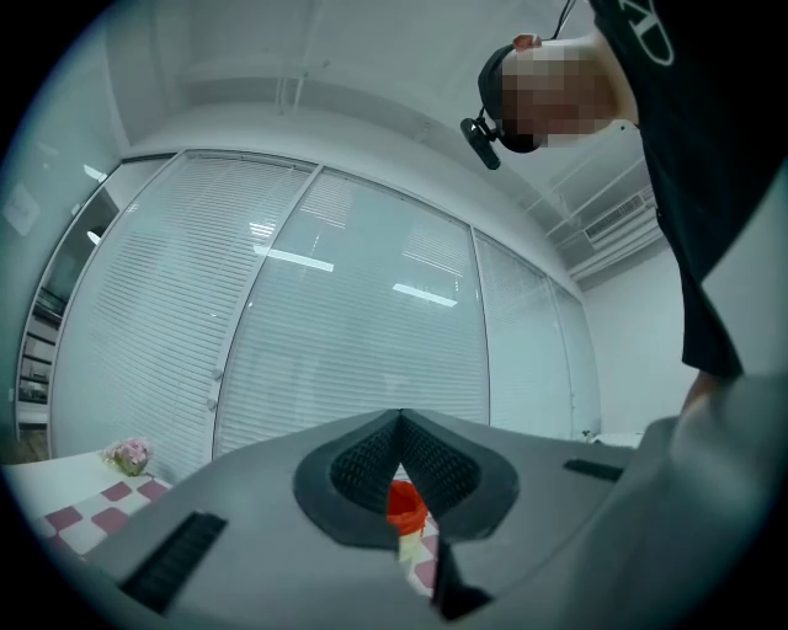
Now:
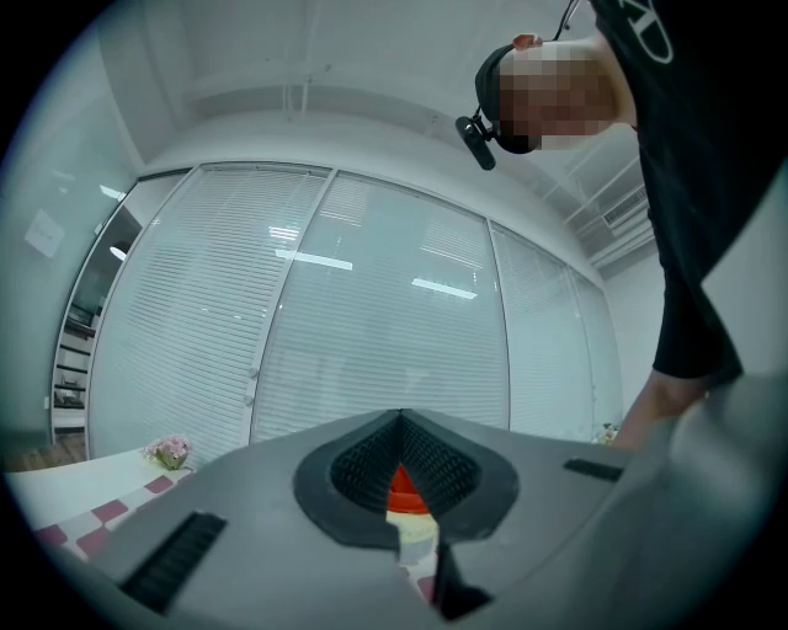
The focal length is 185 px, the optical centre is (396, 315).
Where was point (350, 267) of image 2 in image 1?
[328, 268]
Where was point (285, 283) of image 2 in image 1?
[256, 279]
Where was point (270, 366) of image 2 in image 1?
[237, 368]
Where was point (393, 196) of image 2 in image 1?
[378, 197]
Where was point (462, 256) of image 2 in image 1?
[444, 262]
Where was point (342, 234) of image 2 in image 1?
[323, 232]
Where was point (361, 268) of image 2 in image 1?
[339, 269]
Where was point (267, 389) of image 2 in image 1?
[235, 393]
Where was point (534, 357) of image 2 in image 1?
[514, 365]
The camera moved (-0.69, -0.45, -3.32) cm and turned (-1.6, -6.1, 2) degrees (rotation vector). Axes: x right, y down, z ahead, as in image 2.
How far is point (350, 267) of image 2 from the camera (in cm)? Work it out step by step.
Same point in image 1: (328, 268)
Lens distortion: small
Corrected for the turn = (328, 268) rotated by (1.6, 6.1, -2) degrees = (348, 266)
Parallax in x = 348 - 350 = -2 px, too small to triangulate
Depth by eye ~ 79.2 cm
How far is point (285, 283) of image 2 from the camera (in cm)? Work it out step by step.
Same point in image 1: (256, 279)
Lens distortion: too large to triangulate
Depth by eye ~ 68.1 cm
